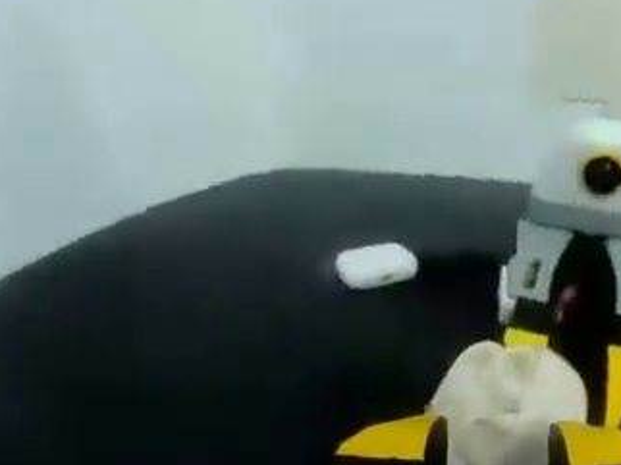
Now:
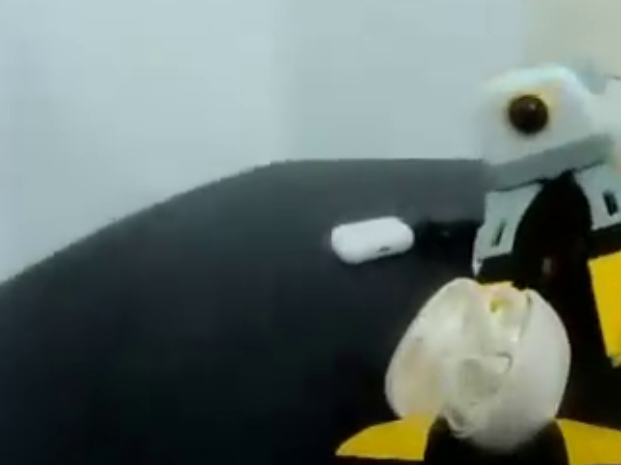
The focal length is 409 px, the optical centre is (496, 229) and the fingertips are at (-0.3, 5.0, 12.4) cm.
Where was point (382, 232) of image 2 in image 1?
[387, 259]
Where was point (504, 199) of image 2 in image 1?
[537, 236]
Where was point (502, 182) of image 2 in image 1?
[537, 216]
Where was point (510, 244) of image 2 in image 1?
[545, 290]
